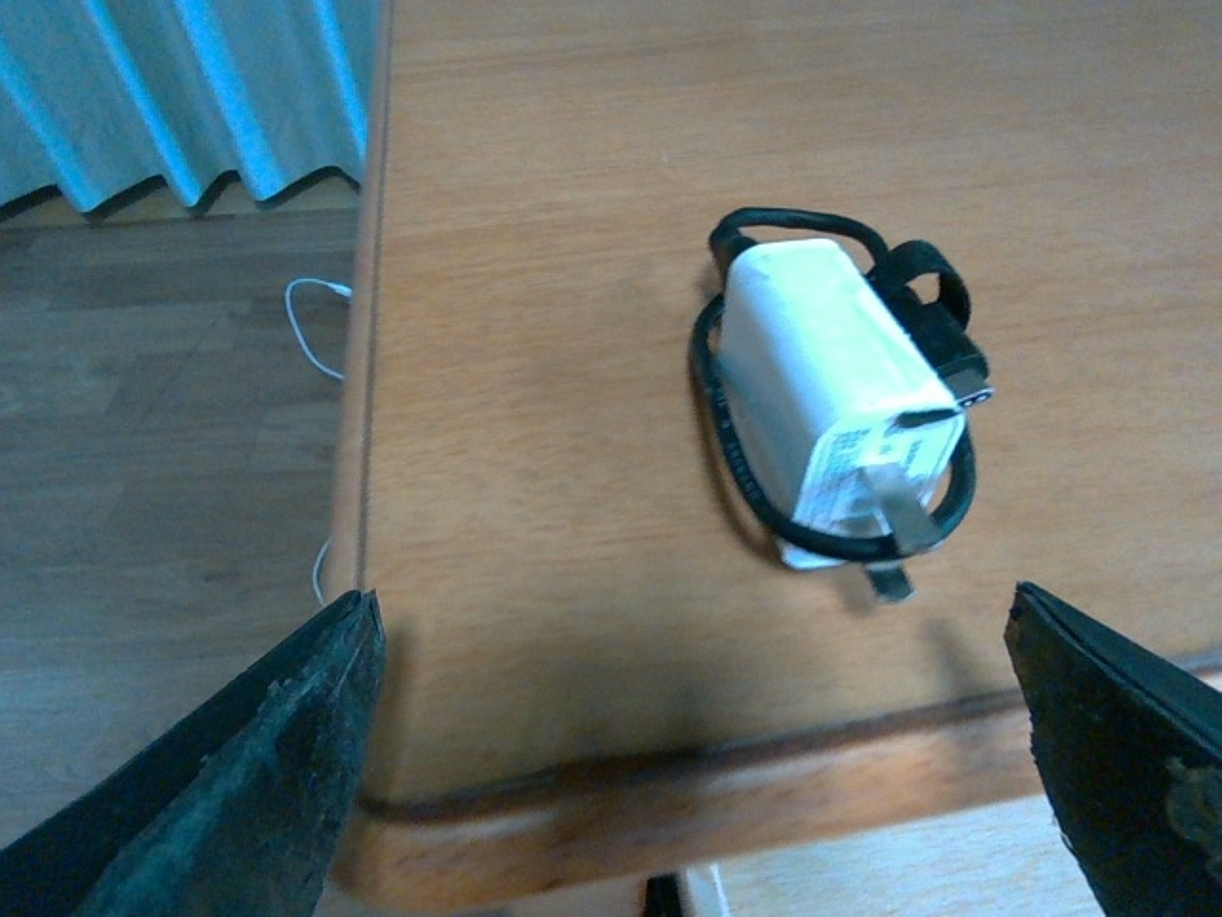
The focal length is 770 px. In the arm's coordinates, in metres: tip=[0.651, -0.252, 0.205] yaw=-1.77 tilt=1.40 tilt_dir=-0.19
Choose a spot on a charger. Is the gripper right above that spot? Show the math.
Charger: pixel (831, 383)
Going straight down, the gripper lands at: (669, 712)
Offset right in the picture ~ 0.024 m
Offset up in the picture ~ 0.029 m
Picture right, in the arm's axes = (cos(yaw), sin(yaw)) = (cos(-1.77), sin(-1.77)) = (-0.198, -0.980)
Picture up, in the arm's axes = (-sin(yaw), cos(yaw)) = (0.980, -0.198)
Move = offset right * picture right + offset up * picture up = 0.024 * (-0.198, -0.980) + 0.029 * (0.980, -0.198) = (0.024, -0.029) m
New position = tip + move = (0.651, -0.252) + (0.024, -0.029) = (0.675, -0.281) m
Length of the move = sqrt(0.024**2 + (-0.029)**2) = 0.038 m
Lined up (within 0.02 m)? 0.038 >= 0.02, so no
